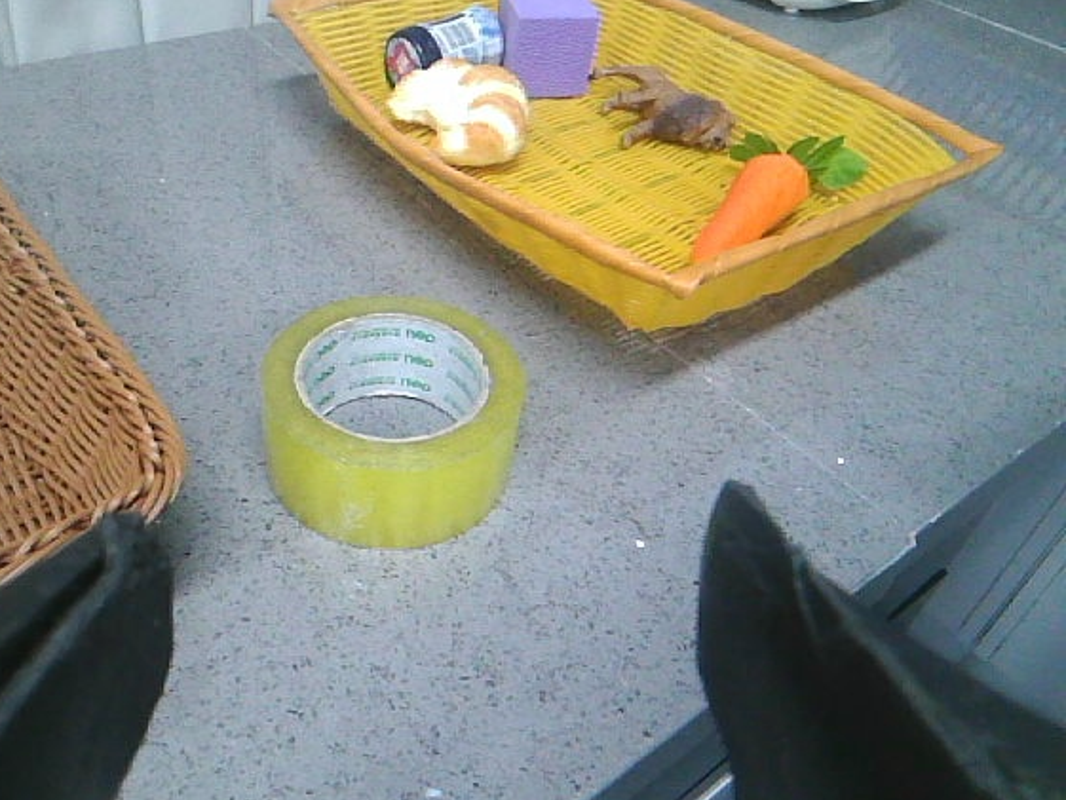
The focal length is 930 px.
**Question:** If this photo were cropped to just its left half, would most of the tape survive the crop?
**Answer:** Yes

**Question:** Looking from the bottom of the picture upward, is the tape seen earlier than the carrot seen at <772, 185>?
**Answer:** Yes

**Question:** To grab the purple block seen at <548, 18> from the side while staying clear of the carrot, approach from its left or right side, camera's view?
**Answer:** Left

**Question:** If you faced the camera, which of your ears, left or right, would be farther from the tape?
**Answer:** Left

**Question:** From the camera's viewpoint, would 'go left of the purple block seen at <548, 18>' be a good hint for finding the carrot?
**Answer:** No

